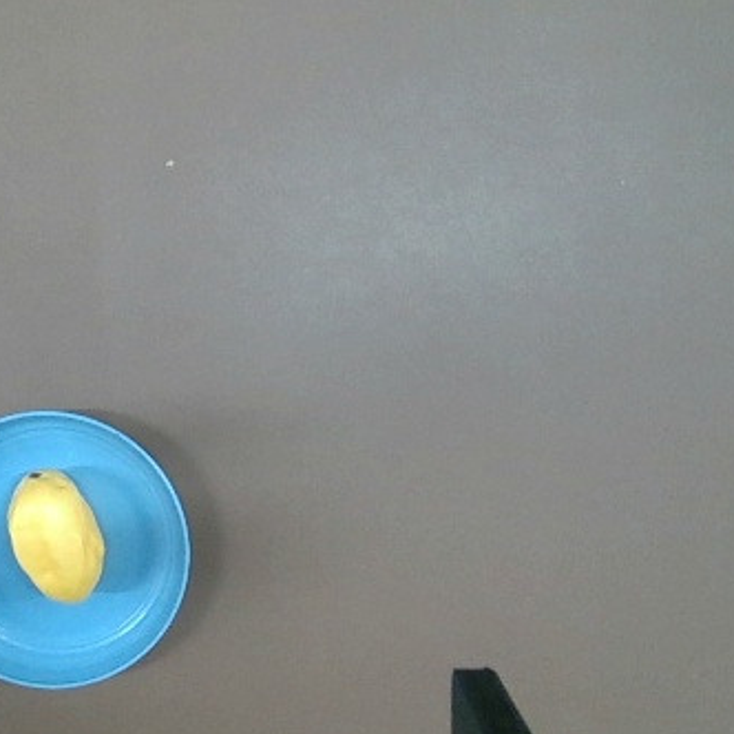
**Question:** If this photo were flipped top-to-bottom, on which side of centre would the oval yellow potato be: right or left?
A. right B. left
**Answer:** B

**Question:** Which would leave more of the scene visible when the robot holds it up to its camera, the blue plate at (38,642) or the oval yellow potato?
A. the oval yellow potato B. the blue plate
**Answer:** A

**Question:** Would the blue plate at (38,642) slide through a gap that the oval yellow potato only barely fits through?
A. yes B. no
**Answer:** B

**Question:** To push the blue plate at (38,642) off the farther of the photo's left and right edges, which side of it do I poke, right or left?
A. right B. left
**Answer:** B

